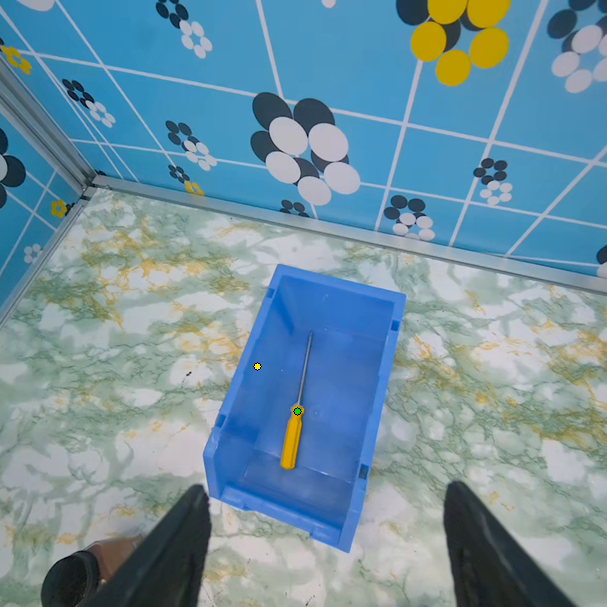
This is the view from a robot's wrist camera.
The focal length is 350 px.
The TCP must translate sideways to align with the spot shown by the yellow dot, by 2 inches left.
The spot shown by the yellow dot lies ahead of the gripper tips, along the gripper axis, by 10 inches.
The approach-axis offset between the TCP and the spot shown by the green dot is 10 inches.
